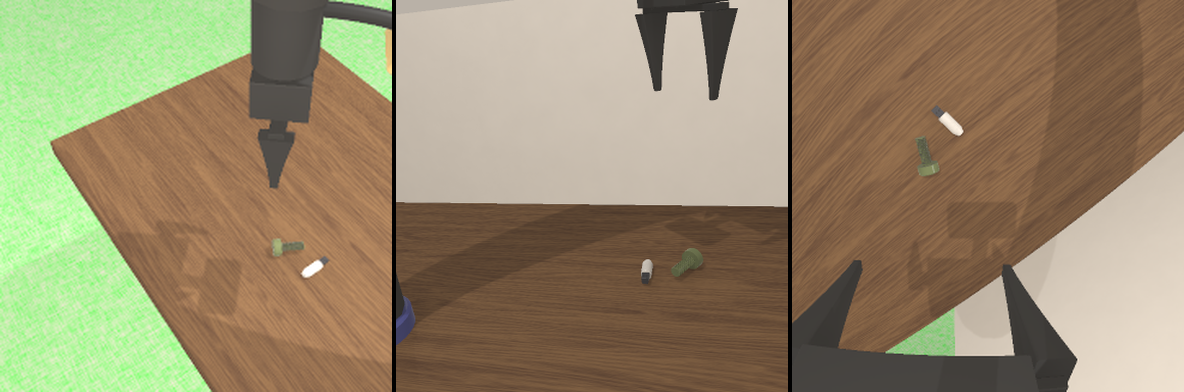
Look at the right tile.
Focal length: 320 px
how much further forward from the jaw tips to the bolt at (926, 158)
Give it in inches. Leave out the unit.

7.1

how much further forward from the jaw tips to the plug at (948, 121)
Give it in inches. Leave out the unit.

7.3

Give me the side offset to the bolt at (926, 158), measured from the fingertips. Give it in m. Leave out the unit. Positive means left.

0.016

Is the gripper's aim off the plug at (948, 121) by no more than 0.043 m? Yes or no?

No

